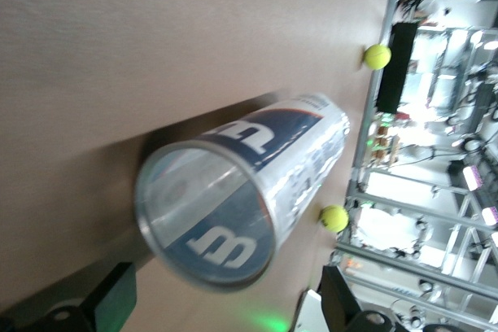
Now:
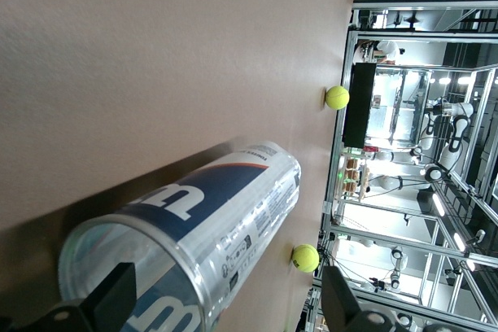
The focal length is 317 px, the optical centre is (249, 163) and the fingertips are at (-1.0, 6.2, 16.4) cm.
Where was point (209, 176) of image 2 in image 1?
[273, 117]
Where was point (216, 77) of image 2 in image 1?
[265, 30]
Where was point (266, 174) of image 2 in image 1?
[322, 123]
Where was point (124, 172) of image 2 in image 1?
[187, 110]
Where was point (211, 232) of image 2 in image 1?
[283, 168]
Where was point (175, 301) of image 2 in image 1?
[228, 232]
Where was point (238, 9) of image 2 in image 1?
out of view
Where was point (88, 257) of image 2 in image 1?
[160, 180]
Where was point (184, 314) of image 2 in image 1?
[236, 244]
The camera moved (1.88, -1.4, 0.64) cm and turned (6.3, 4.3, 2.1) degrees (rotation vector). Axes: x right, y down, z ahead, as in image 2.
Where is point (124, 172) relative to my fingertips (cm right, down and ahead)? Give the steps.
Same point in image 1: (187, 110)
Lens distortion: small
Without the rotation = (187, 110) rotated by (-6.3, -4.3, -2.1) degrees = (161, 147)
Shift in x = 161 − 124 = 37 px
Pixels from centre = 161 − 249 = -88 px
Depth = (focal length × move right − pixels from centre × move ahead) / shift = (317 × 1.88 − (-88) × 0.64) / 37 = (595.96 − (-56.32)) / 37 = 652.28 / 37 = 17.6 cm
Right of the camera = (x − centre x) × depth / focal length = (124 − 249) × 17.6 / 317 = -6.9 cm
Down from the camera = (y − centre y) × depth / focal length = (172 − 163) × 17.6 / 317 = 0.5 cm
Offset = (right, down, depth) − fingertips = (-6.9, 0.5, 17.6) − (-1.0, 6.2, 16.4) = (-5.9, -5.7, 1.2) cm
If I closed now, would that point be between the fingertips? no
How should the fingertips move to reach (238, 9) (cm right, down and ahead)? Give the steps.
Same point in image 1: out of view, so can't triangulate
Estimated depth ≈ 27.8 cm
Right of the camera ≈ -0.9 cm
Down from the camera ≈ -13.7 cm
Offset = (right, down, depth) − fingertips = (-0.9, -13.7, 27.8) − (-1.0, 6.2, 16.4) = (0.1, -19.9, 11.4) cm
If I closed now, would that point be between the fingertips? no
